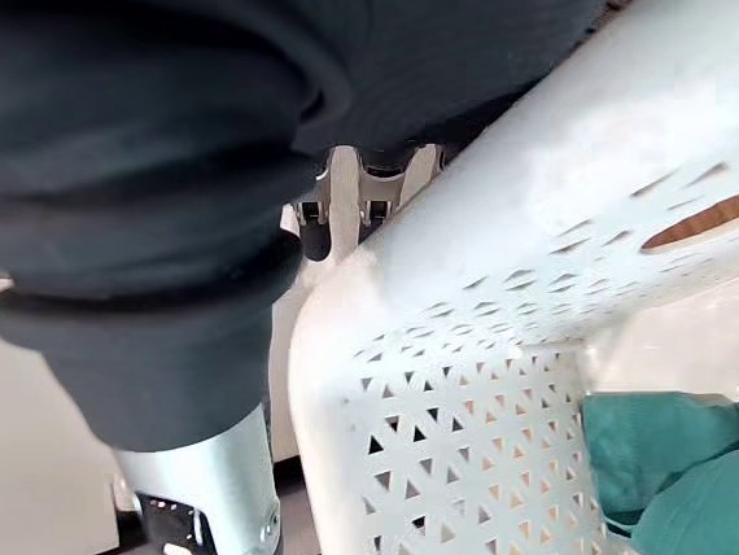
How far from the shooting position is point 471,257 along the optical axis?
71 millimetres

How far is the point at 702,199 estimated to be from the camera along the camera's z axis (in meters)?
0.064

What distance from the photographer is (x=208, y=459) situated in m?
0.068

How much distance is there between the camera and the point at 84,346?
5.0cm

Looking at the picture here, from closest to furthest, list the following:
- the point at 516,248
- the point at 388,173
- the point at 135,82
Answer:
the point at 135,82 → the point at 516,248 → the point at 388,173

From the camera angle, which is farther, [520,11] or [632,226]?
[632,226]

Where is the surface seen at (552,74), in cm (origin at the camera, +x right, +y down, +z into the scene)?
(2.5, -2.7, 5.4)

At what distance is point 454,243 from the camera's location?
72mm

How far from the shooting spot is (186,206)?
47 mm

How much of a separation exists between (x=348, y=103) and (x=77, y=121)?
3.8 cm

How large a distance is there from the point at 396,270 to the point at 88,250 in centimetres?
5.5

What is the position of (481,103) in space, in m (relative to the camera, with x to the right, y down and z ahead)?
(0.018, -0.027, 0.063)

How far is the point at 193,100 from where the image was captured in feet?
0.144

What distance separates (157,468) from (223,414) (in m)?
0.015

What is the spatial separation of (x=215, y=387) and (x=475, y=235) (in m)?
0.049

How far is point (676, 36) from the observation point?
4.2 centimetres

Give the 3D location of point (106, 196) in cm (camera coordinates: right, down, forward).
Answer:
(-2.8, -0.9, 4.3)

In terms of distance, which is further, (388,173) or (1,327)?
(388,173)

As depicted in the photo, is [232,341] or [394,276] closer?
[232,341]

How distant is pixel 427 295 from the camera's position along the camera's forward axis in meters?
0.087

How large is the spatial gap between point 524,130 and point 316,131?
0.111ft

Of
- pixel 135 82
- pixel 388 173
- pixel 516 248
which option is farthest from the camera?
pixel 388 173
